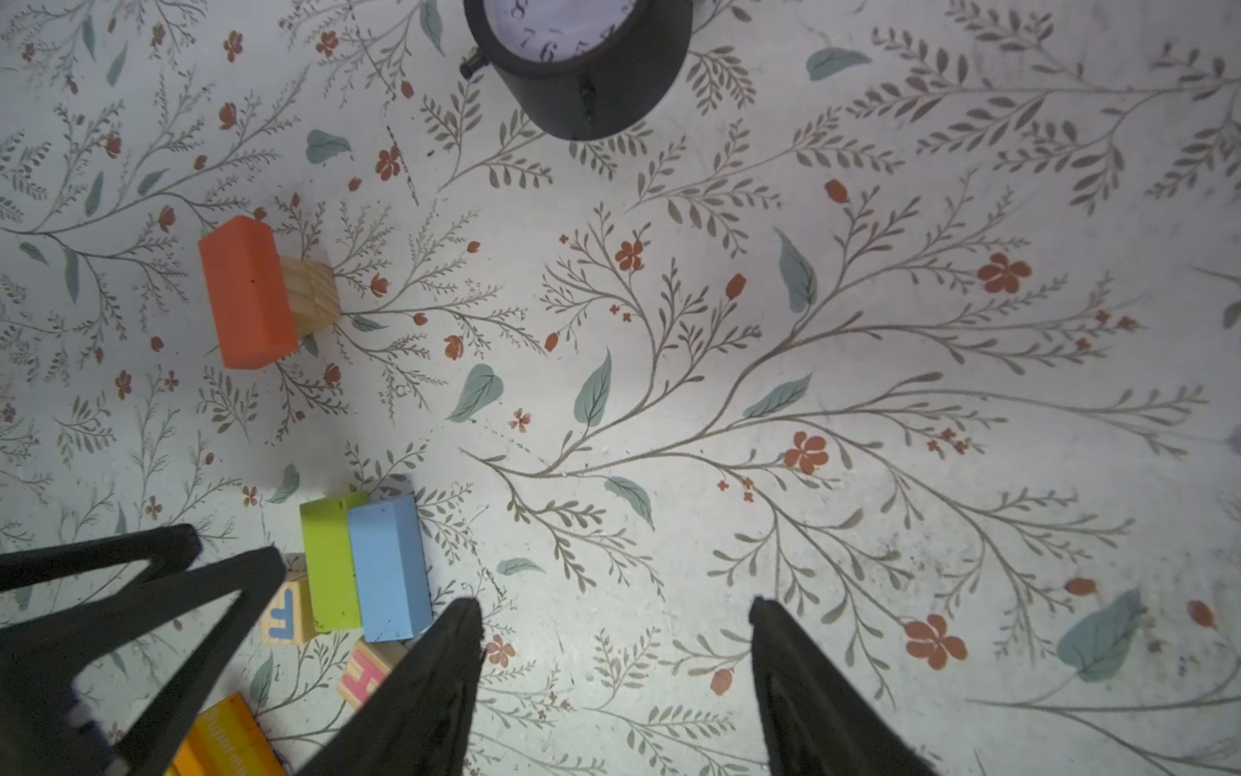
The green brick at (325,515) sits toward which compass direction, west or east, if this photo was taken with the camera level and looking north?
West.
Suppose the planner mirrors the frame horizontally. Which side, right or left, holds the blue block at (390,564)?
Right.
